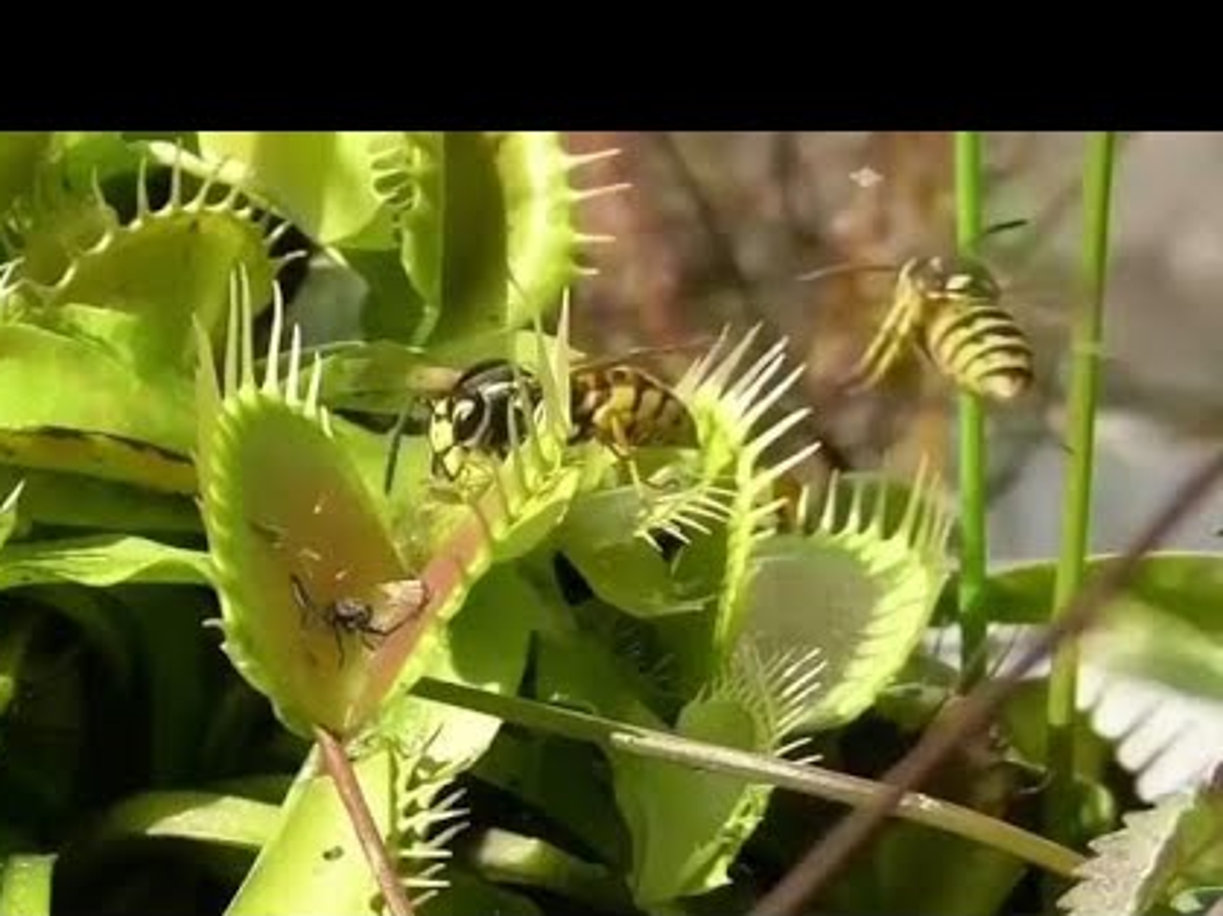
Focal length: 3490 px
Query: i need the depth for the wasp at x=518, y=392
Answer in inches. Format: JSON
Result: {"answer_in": 7.5}
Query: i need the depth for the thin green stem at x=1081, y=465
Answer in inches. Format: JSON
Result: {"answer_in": 7.8}
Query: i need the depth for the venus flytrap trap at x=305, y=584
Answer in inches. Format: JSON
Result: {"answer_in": 7.0}
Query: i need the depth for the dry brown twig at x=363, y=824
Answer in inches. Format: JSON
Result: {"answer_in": 6.8}
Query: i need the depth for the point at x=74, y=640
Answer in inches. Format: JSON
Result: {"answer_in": 8.0}
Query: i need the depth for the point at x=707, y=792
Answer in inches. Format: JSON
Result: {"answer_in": 7.4}
